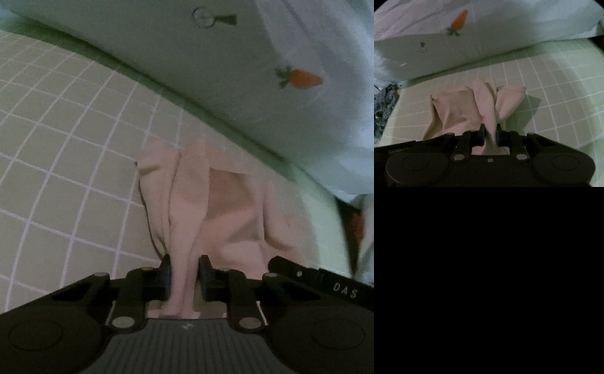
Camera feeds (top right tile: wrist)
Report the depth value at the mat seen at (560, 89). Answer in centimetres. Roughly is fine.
19 centimetres
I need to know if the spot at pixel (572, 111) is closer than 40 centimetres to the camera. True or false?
true
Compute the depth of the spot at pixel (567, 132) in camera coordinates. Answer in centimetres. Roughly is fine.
15 centimetres
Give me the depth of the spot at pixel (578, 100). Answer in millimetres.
166 millimetres
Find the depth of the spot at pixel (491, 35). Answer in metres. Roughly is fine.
0.27 metres
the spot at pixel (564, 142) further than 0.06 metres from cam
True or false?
true
